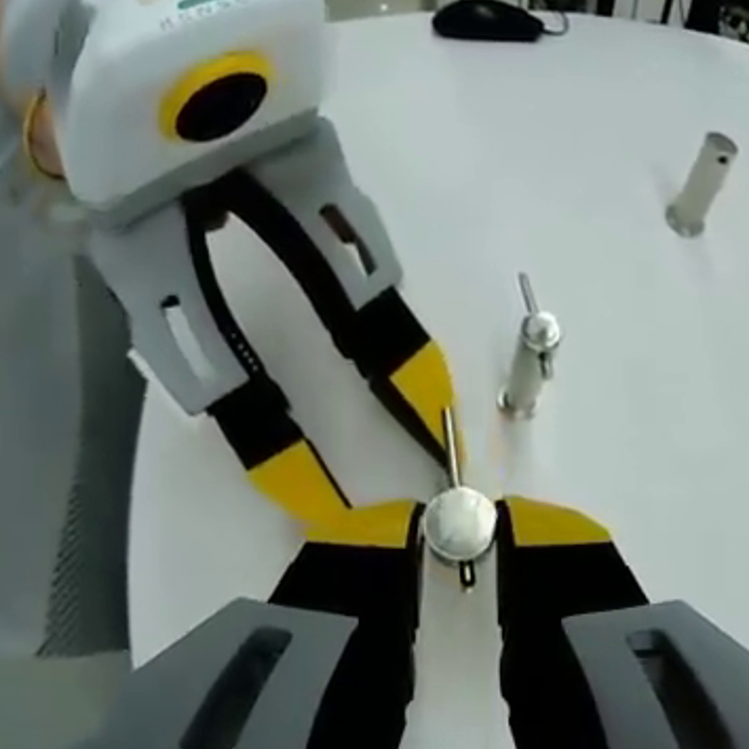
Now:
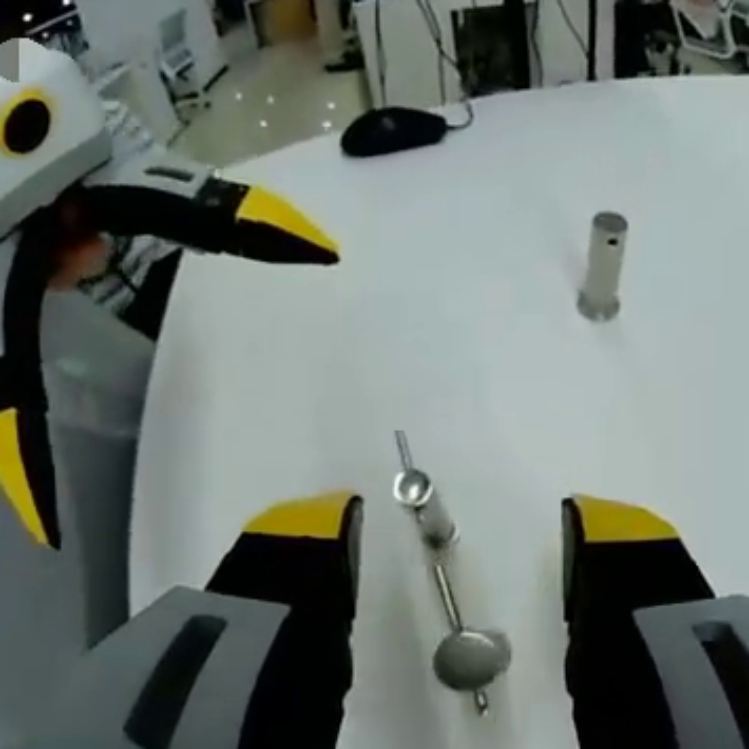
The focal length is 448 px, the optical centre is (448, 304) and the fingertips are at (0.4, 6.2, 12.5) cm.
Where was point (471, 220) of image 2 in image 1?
[565, 116]
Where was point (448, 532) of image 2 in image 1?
[530, 403]
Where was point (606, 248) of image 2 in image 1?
[712, 165]
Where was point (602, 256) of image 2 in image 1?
[705, 173]
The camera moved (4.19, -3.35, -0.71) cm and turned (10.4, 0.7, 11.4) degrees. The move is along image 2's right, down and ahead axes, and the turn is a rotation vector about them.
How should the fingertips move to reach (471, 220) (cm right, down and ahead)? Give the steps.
Same point in image 1: (565, 116)
Lens distortion: too large to triangulate
Depth by eye ≈ 33.8 cm
Right of the camera ≈ 1.8 cm
Down from the camera ≈ -6.5 cm
From the fingertips = (right, down, depth) − fingertips = (1.8, -6.5, 33.8) − (0.4, 6.2, 12.5) = (1.4, -12.7, 21.3) cm
Would the fingertips close on that exact spot? no
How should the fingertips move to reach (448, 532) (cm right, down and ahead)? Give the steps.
Same point in image 1: (530, 403)
Lens distortion: large, but it has little effect on this depth
Corrected for the turn = (530, 403) rotated by (-10.4, -0.7, -11.4) degrees = (556, 473)
Parallax in x = 556 − 448 = 108 px
Pixels from centre = 556 − 448 = 108 px
Depth = (focal length × move right − pixels from centre × move ahead) ÷ parallax = (448 × 4.19 − 108 × (-0.71)) ÷ 108 = (1877.12 − (-76.68)) ÷ 108 = 1953.8 ÷ 108 = 18.1 cm
Right of the camera ≈ 0.0 cm
Down from the camera ≈ 10.1 cm
From the fingertips = (right, down, depth) − fingertips = (0.0, 10.1, 18.1) − (0.4, 6.2, 12.5) = (-0.4, 3.9, 5.6) cm
Would the fingertips close on that exact spot? no
